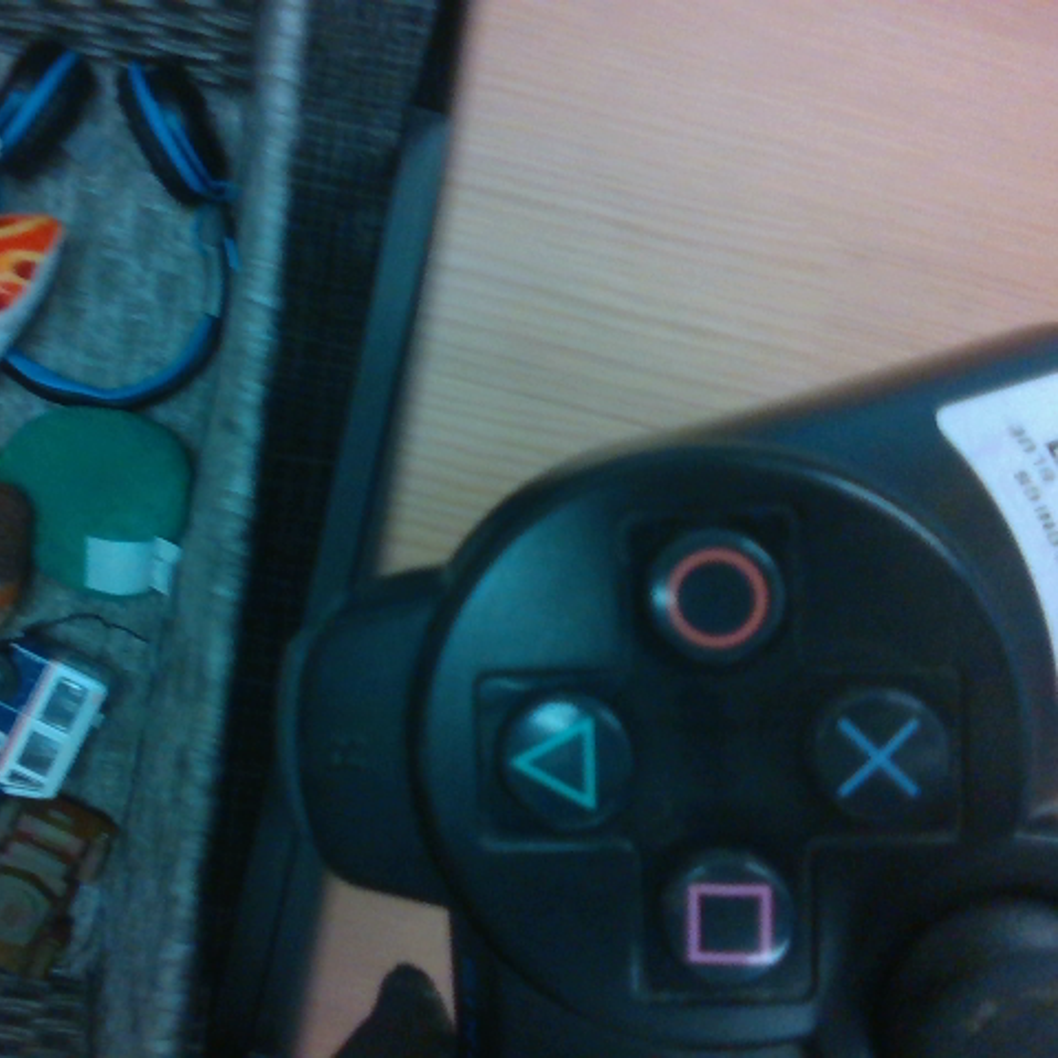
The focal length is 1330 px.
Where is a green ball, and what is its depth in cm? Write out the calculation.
Pixel: (104, 474)
Opposite edges: (79, 587), (101, 410)
Size in pixels = sqrt((101 - 79)^2 + (587 - 410)^2) = 178 px
Physical size ≈ 8.6 cm
Depth = focal length * physical size / size in pixels = 1330 * 8.6 / 178 = 64.3 cm
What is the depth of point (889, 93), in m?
0.24
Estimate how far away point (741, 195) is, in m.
0.24
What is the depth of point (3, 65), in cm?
65.8
